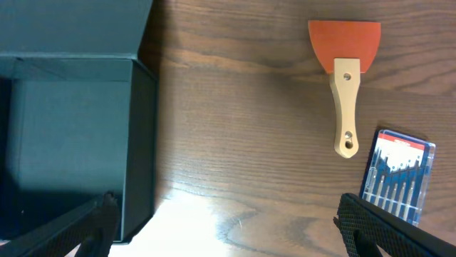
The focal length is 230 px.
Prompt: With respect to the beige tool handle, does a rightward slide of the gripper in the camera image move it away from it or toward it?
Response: Toward it

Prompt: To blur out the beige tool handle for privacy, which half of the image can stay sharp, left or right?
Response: Left

